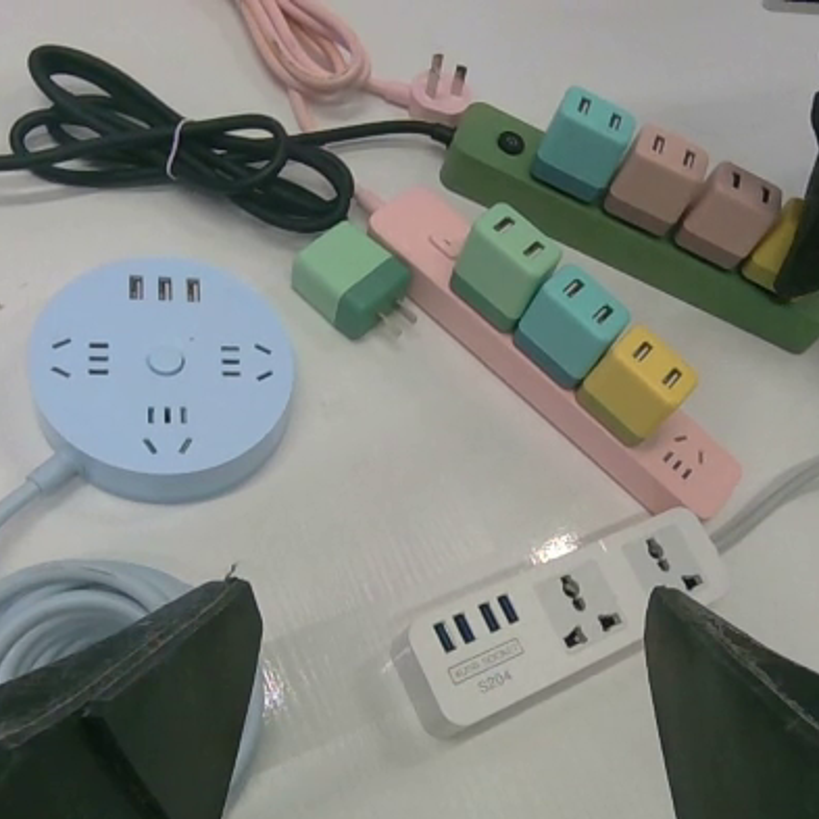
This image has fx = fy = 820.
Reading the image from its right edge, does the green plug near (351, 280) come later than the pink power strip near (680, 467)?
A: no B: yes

B

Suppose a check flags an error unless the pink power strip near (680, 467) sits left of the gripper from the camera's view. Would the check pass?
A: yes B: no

B

